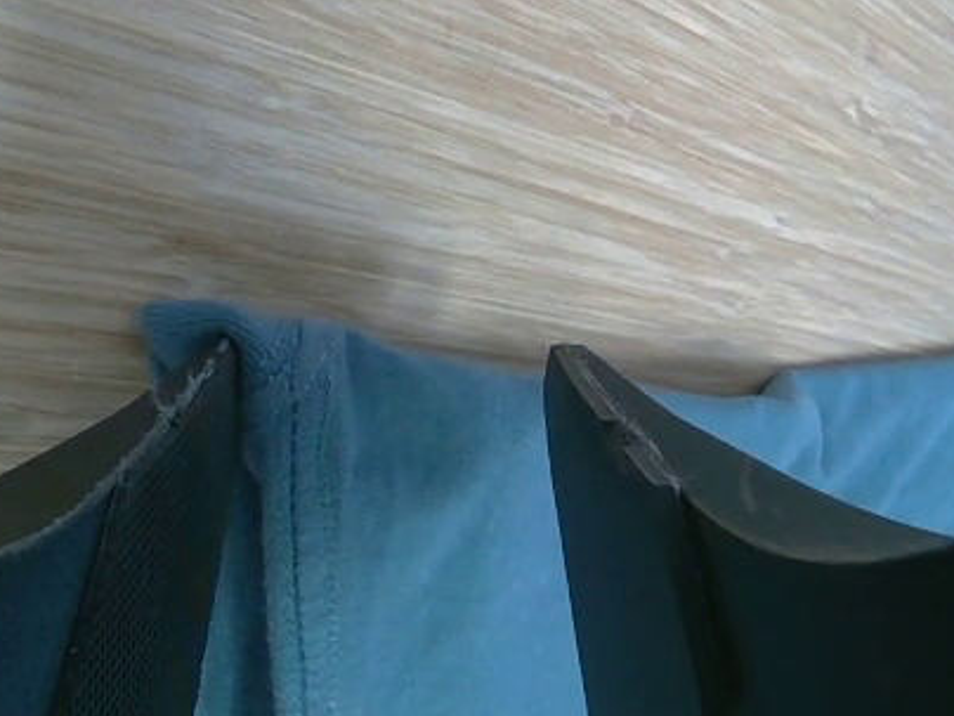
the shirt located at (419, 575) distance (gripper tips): 2 inches
